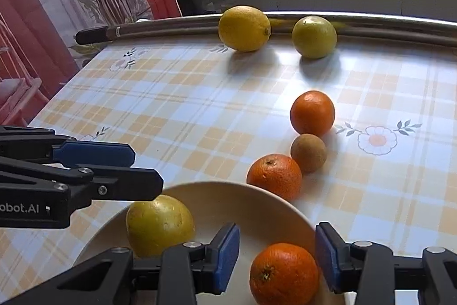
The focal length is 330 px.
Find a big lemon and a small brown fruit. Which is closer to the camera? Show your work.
Big lemon: at (244, 28), depth ≈ 35.2 cm
Small brown fruit: at (309, 152), depth ≈ 23.4 cm
Depths: 23.4 < 35.2
Answer: small brown fruit
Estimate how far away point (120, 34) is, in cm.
53.0
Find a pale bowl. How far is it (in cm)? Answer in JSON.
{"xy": [232, 197], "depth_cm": 22.1}
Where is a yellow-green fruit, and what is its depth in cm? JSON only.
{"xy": [159, 225], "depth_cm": 19.6}
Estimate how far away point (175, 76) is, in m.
0.392
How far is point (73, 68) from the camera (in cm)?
78.6
